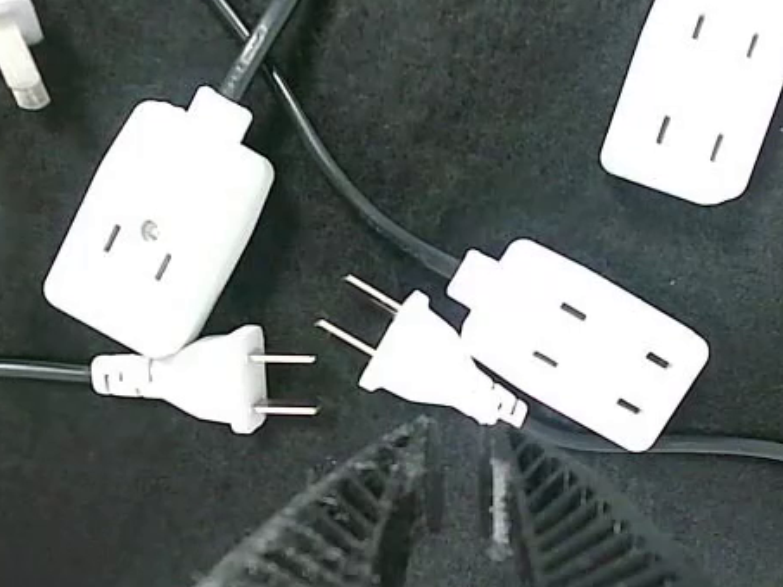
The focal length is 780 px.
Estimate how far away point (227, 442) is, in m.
0.19
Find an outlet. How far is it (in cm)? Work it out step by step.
Pixel: (719, 35)
Endpoints: (639, 38), (779, 87)
Span in the image = √((779 − 639)² + (87 − 38)²) = 148 px
Real span ≈ 3.0 cm
Distance = focal length × real span ÷ span in the image = 780 × 3.0 ÷ 148 = 15.8 cm
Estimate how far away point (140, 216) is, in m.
0.16
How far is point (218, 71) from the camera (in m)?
0.18
